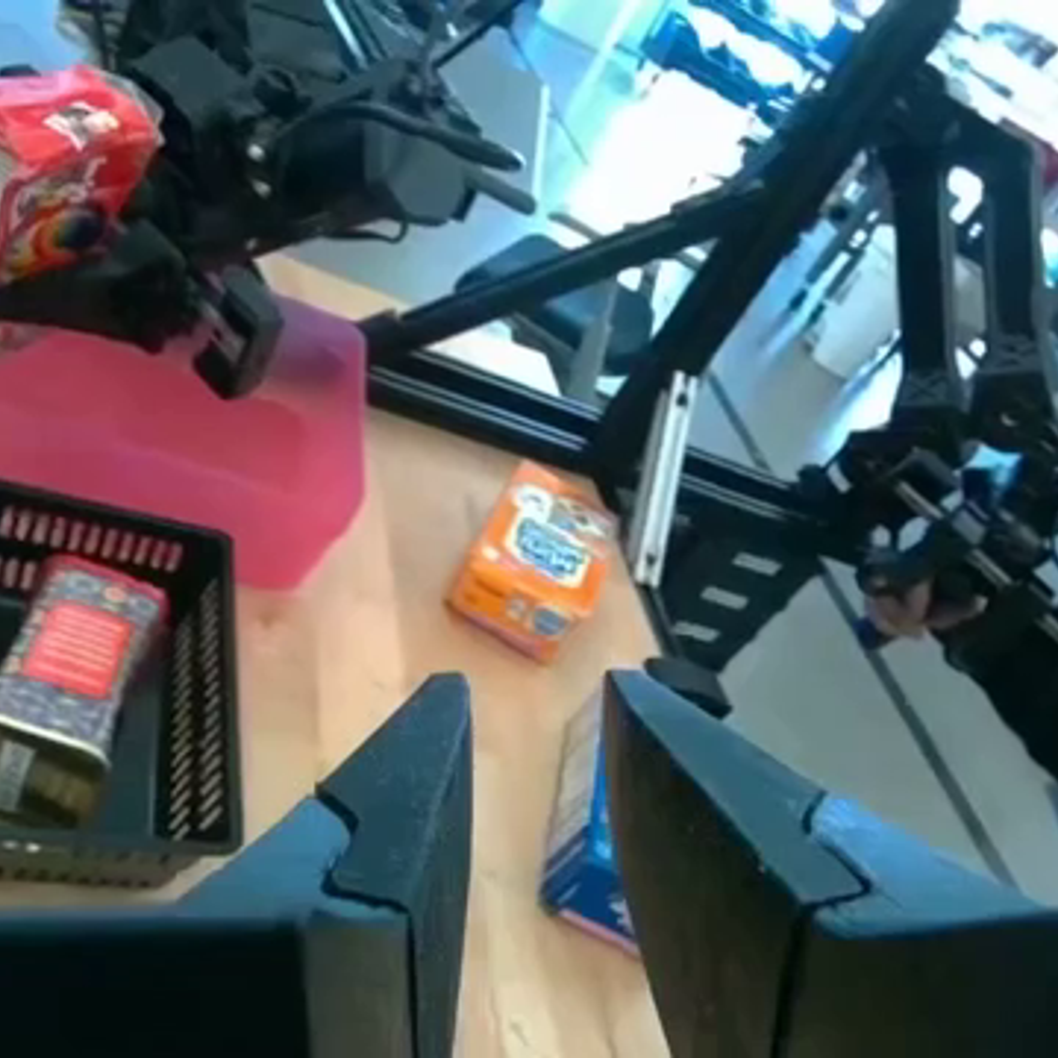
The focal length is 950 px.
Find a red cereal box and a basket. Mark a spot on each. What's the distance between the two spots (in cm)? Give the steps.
Red cereal box: pixel (39, 142), depth ≈ 32.7 cm
Basket: pixel (177, 765), depth ≈ 36.0 cm
Gap in the image plane ≈ 22.7 cm
Depth gap = 36.0 - 32.7 = 3.3 cm
Total distance = sqrt(gap in the image plane^2 + depth gap^2) = sqrt(22.7^2 + 3.3^2) = 22.9 cm
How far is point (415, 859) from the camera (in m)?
0.065
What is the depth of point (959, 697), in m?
2.578
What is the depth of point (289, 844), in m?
0.067
